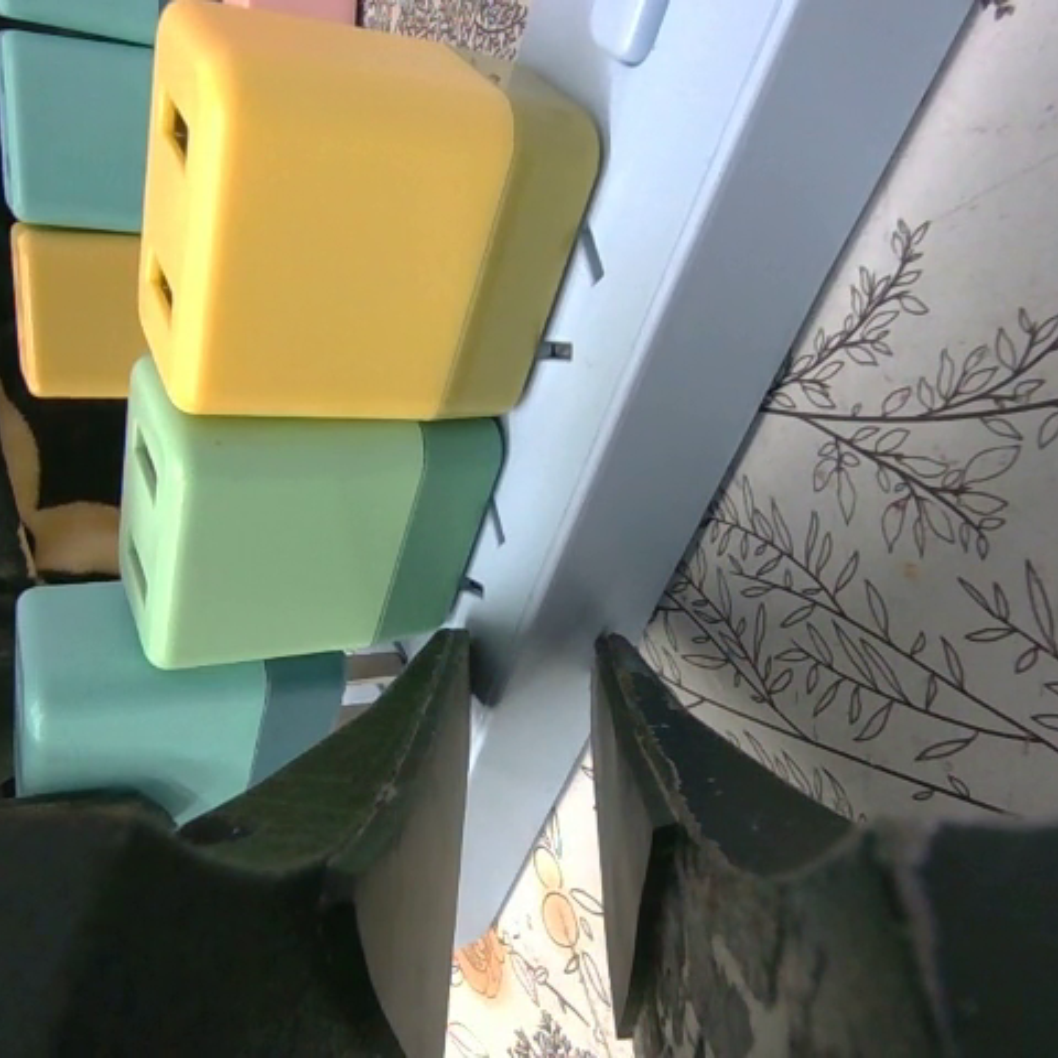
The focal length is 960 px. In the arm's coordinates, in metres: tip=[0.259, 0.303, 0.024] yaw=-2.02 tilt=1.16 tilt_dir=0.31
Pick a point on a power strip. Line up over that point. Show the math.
Power strip: at (752, 98)
Where the gripper would land: (533, 657)
Error right in the picture ≈ 0.050 m
Error up in the picture ≈ 0.070 m
Picture right, in the arm's axes = (cos(yaw), sin(yaw)) = (cos(-2.02), sin(-2.02)) = (-0.434, -0.901)
Picture up, in the arm's axes = (-sin(yaw), cos(yaw)) = (0.901, -0.434)
Move = error right × picture right + error up × picture up = 0.050 × (-0.434, -0.901) + 0.070 × (0.901, -0.434) = (0.041, -0.075) m
New position = tip + move = (0.259, 0.303) + (0.041, -0.075) = (0.300, 0.228) m
Distance to move = √(0.041² + (-0.075)²) = 0.085 m
Lined up to begin with (within 0.02 m)? 0.085 ≥ 0.02, so no
